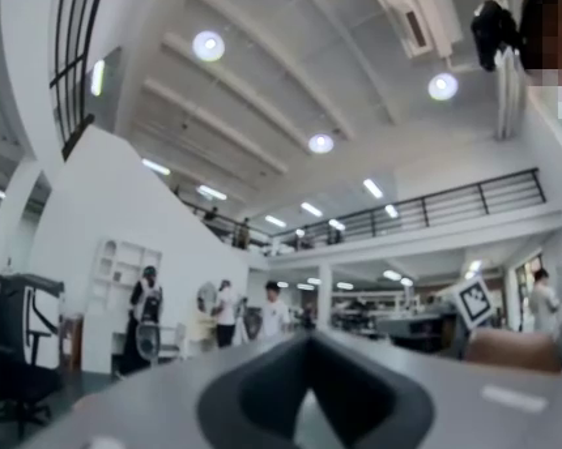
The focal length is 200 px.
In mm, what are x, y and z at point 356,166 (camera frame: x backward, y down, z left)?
(-5258, -1692, -2118)

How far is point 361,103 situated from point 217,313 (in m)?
6.00

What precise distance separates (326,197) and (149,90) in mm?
6959

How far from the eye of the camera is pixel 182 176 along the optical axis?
774.4 centimetres

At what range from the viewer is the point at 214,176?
8059 mm

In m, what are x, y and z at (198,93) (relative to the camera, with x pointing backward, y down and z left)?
(-4.816, -3.644, 2.369)

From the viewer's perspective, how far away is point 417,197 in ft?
12.14

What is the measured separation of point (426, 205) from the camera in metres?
3.60

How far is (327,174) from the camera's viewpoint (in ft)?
19.61

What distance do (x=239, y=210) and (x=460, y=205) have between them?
8318mm

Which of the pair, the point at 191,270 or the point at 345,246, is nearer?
the point at 191,270

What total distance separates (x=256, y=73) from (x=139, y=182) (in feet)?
12.11

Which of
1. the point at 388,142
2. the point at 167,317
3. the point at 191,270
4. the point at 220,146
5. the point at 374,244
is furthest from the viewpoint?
the point at 220,146

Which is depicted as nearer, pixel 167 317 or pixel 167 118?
pixel 167 317

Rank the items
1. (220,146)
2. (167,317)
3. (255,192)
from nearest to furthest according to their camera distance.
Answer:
1. (167,317)
2. (220,146)
3. (255,192)

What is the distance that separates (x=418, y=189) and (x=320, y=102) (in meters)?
3.23

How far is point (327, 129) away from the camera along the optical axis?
5651mm

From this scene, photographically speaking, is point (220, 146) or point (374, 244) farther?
point (220, 146)

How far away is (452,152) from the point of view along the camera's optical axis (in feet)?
11.12

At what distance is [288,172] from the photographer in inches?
291.09

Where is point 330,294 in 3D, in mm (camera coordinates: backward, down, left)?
(-4565, 1735, -1191)

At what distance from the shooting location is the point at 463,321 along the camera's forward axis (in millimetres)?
188

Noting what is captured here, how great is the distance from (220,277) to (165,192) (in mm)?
1929
